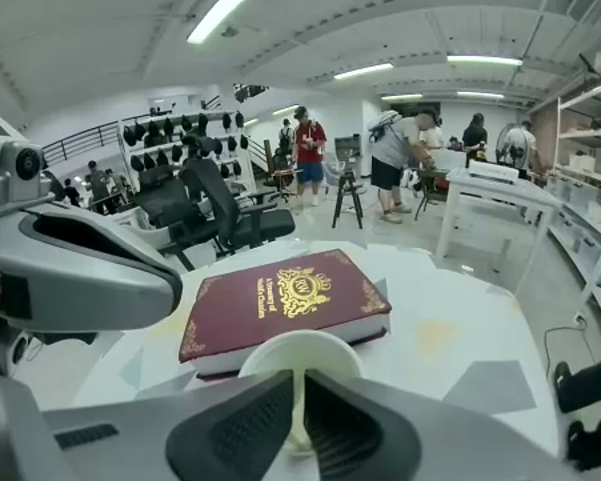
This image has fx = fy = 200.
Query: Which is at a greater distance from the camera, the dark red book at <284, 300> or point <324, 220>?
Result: That would be point <324, 220>.
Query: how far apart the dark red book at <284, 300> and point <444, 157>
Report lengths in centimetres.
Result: Estimated: 307.1 cm.
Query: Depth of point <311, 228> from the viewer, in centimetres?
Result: Close to 261.0 cm.
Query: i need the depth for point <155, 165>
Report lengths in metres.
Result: Roughly 2.490 m.
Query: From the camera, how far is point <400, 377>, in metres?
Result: It's roughly 0.154 m from the lens.
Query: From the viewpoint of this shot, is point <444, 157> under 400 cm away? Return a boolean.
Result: True
